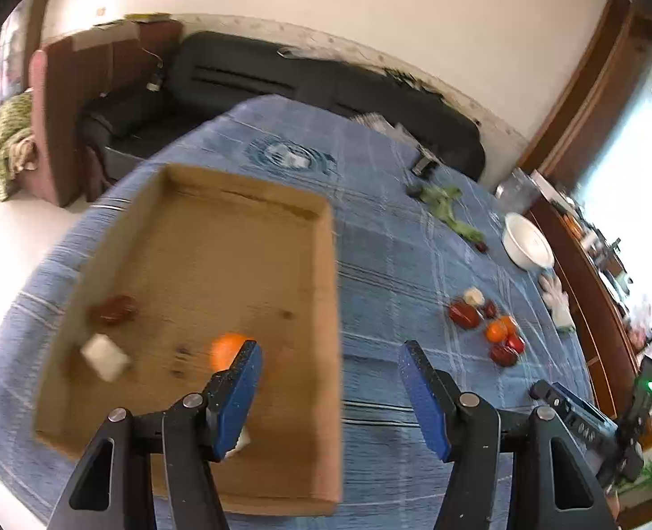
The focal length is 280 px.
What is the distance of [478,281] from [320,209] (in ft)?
0.896

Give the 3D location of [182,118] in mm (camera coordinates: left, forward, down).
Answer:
(736, 1126, -749)

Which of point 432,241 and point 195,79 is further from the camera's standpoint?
point 195,79

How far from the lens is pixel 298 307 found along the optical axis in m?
0.248

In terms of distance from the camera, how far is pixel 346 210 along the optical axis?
378mm

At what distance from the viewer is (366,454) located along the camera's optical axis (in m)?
0.178

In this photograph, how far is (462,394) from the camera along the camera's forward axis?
7.2 centimetres

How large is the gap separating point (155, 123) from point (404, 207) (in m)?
1.297

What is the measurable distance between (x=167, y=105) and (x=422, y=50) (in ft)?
4.609

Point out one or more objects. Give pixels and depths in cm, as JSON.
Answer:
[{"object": "dark red date", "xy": [116, 308], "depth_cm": 16.8}, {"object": "pale block", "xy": [105, 357], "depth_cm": 13.4}, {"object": "cardboard tray", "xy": [324, 285], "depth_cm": 25.3}, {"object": "table", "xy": [422, 258], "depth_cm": 36.9}]

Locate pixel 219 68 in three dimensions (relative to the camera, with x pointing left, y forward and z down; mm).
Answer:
(563, 1097, -1031)

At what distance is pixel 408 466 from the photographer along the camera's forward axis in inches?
7.01

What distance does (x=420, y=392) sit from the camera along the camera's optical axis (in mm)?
84

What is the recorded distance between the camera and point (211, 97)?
1.144m

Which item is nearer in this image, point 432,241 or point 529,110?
point 432,241

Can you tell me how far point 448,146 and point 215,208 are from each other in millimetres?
1356

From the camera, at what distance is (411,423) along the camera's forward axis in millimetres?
207

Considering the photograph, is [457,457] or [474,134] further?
[474,134]
